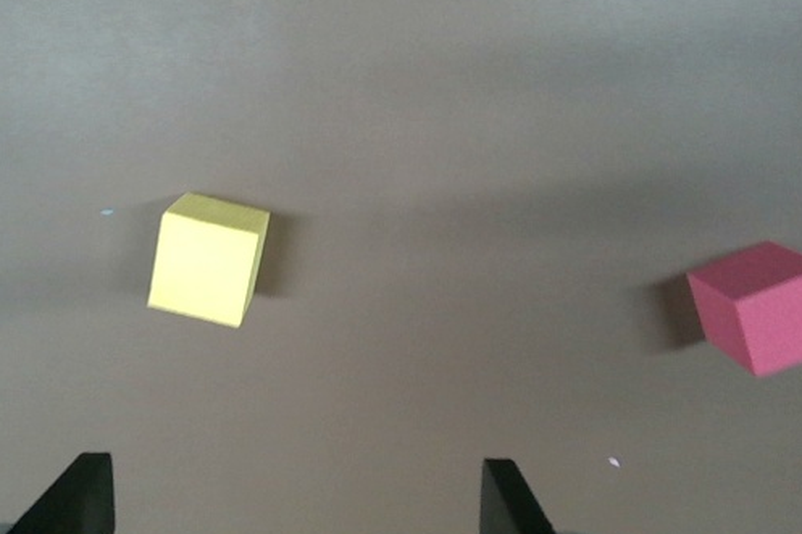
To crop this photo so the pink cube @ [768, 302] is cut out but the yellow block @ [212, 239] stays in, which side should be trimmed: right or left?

Right

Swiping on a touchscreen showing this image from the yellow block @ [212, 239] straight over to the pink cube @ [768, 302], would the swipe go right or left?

Right

